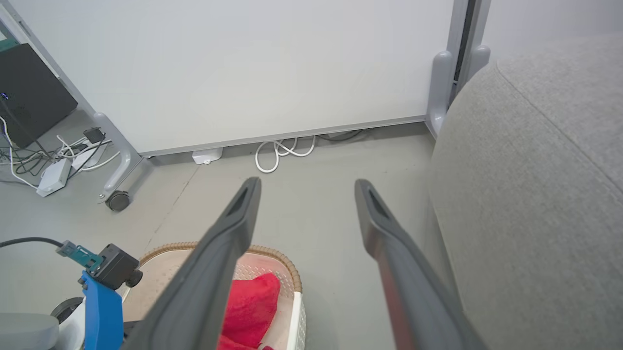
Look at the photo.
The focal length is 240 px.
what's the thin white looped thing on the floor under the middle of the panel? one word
Cable
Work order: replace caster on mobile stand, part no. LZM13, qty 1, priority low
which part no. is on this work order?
The part number is LZM13.
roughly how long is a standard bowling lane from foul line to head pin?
It's about 18.3 metres, or 60 feet.
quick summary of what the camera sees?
Two gripper fingers point over a grey floor with a basket holding red fabric, a white panel on a wheeled frame, some cables, and a grey upholstered piece on the right.
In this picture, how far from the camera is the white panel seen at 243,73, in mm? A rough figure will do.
588mm.
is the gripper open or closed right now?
The gripper is open.
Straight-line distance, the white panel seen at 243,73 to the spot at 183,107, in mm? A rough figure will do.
215mm.
